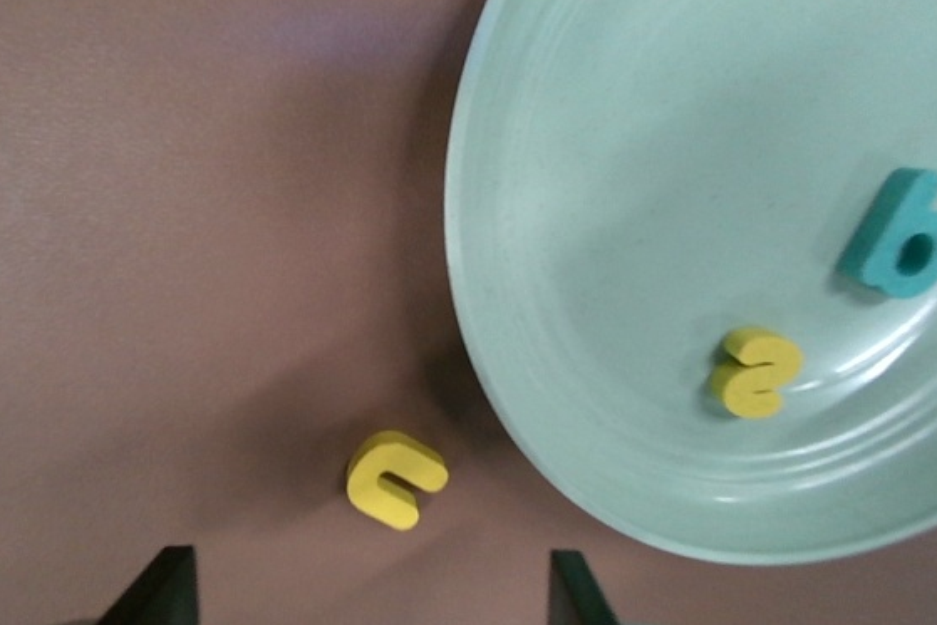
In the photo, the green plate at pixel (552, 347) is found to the right of the gripper.
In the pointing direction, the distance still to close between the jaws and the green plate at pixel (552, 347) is 1.2 cm.
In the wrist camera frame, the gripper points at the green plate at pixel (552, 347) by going up.
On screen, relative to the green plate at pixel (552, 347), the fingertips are lower.
